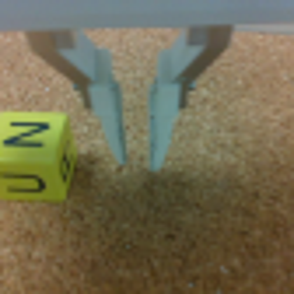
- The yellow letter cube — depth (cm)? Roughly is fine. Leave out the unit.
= 18
